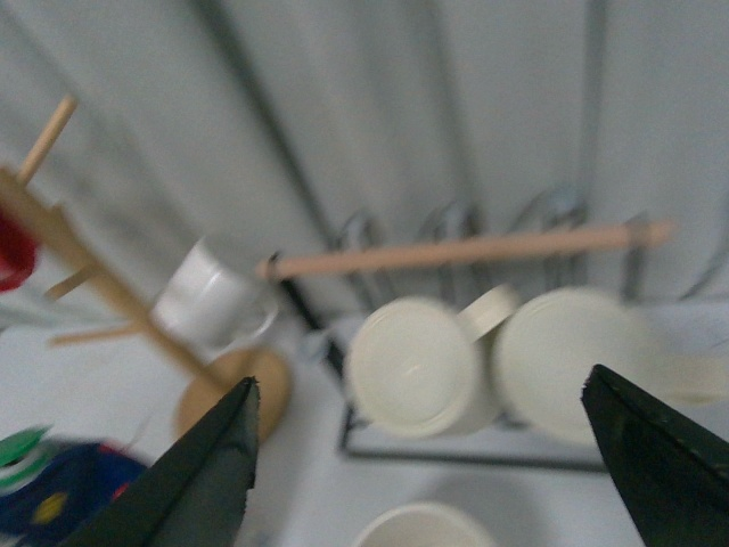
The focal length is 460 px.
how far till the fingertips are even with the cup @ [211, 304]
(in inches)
~7.4 inches
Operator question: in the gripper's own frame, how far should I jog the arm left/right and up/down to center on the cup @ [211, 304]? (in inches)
4.5 inches left and 4.1 inches down
